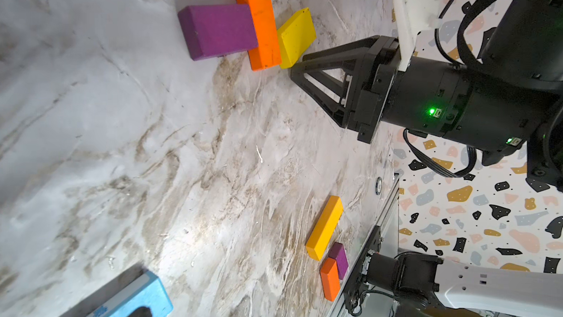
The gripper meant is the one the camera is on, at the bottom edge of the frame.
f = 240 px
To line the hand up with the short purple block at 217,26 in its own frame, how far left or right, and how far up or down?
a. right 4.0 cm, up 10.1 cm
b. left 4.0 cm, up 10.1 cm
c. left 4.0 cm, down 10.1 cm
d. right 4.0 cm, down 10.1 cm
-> b.
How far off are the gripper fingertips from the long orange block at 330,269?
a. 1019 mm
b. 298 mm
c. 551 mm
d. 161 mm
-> b.
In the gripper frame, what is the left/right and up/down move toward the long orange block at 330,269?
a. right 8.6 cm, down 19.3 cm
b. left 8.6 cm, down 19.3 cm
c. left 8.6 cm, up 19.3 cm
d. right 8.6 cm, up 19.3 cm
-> a.
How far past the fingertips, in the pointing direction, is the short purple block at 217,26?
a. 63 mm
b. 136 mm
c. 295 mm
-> b.
